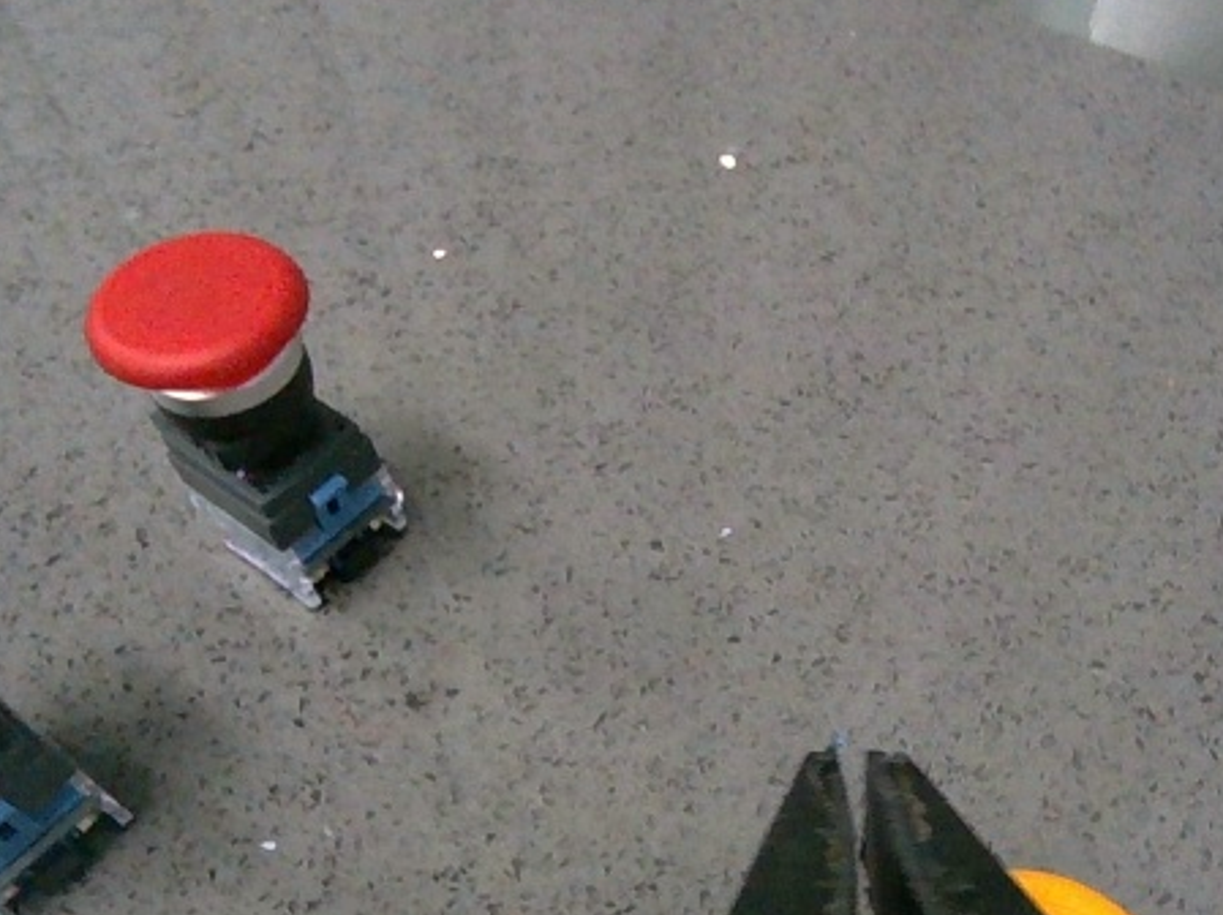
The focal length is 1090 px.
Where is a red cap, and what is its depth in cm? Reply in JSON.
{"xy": [197, 311], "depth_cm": 19.3}
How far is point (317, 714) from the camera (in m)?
0.232
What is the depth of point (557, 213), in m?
0.327
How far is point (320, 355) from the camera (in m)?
0.292
